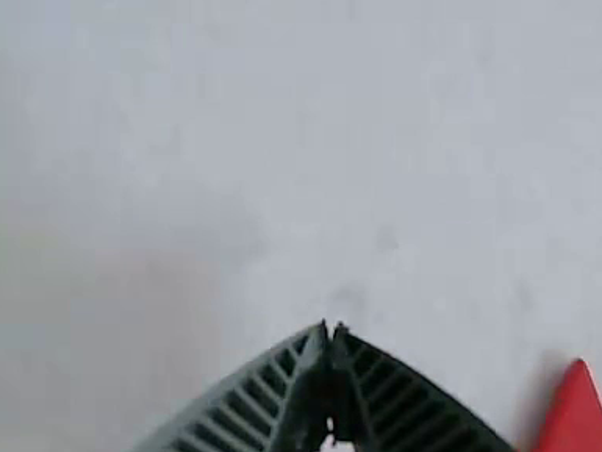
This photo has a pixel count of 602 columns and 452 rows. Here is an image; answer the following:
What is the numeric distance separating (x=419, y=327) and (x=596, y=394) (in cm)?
4.5

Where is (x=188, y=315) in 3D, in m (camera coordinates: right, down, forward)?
(-0.028, 0.022, 0.178)

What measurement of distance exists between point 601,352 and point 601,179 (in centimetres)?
4.5

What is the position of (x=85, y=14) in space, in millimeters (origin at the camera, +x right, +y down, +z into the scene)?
(-59, -58, 200)

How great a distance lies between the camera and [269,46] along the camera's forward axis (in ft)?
0.640

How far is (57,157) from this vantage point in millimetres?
190

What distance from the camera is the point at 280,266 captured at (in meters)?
0.180

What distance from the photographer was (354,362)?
0.116 m

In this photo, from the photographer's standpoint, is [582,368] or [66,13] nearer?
[582,368]

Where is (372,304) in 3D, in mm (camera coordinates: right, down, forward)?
(18, 20, 176)

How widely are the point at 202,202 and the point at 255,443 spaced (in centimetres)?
9.5

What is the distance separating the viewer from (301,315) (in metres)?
0.177

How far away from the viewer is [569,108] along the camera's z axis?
18.5 cm

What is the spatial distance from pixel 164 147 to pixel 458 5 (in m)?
0.090

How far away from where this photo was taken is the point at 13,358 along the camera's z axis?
177mm

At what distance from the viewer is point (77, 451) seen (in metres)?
0.172

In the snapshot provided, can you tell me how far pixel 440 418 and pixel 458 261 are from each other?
8.1 centimetres

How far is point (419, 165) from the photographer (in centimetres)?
18.4

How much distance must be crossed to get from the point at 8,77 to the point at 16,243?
4.6 cm
